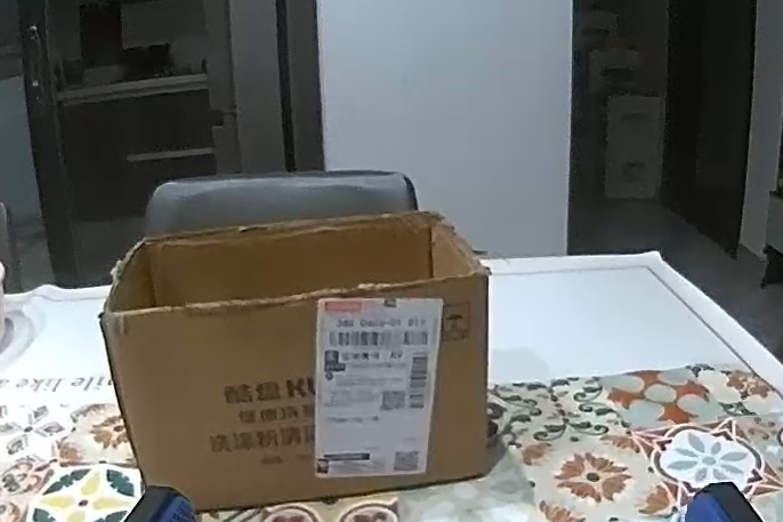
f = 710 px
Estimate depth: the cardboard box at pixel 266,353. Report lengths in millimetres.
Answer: about 401 millimetres
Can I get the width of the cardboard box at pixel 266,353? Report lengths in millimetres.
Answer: about 228 millimetres
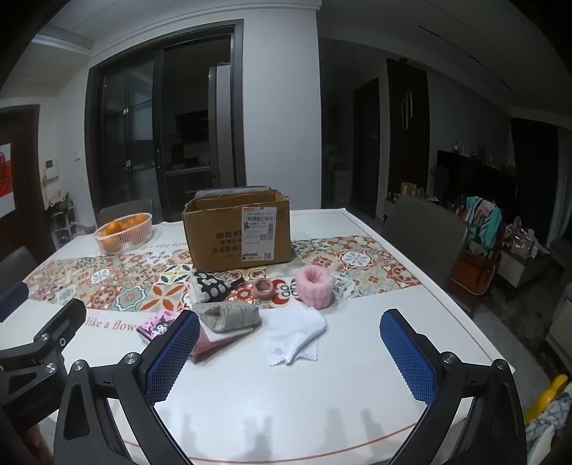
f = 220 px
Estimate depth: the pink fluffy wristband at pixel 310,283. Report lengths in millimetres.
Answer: about 363 millimetres
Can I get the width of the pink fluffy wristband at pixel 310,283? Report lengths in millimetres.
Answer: about 61 millimetres
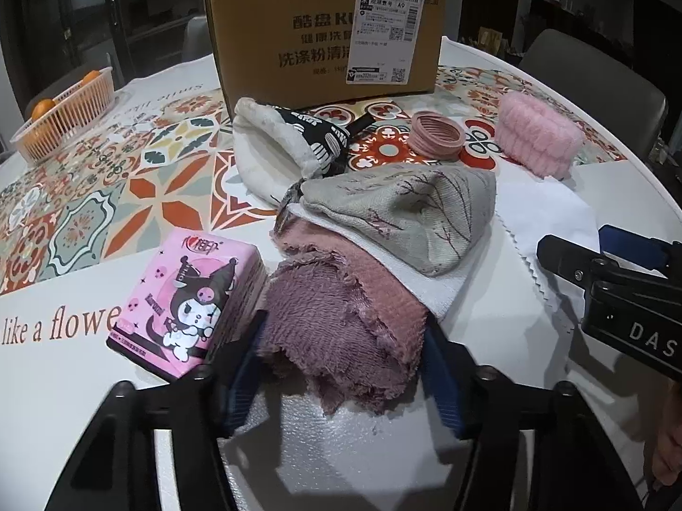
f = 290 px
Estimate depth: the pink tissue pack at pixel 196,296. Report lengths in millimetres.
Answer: about 105 millimetres
